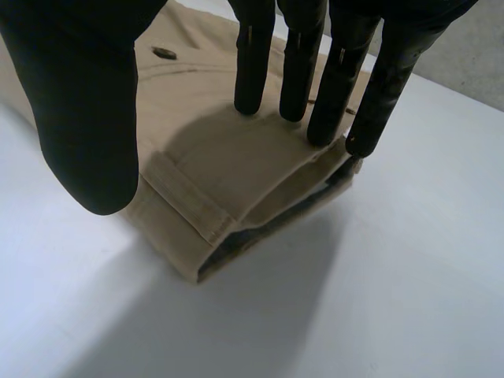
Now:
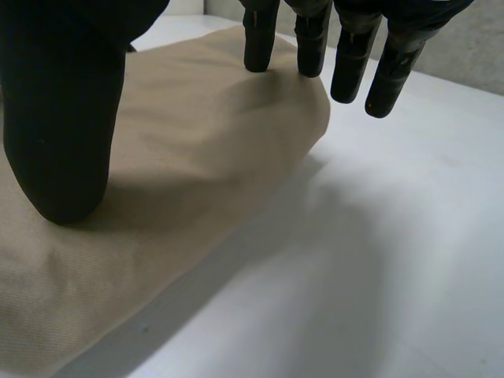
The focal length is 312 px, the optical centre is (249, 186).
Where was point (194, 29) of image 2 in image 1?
out of view
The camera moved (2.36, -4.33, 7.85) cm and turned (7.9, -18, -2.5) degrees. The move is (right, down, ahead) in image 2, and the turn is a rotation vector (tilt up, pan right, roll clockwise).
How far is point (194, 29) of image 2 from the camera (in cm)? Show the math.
Same point in image 1: out of view, so can't triangulate
Estimated depth ≈ 68.1 cm
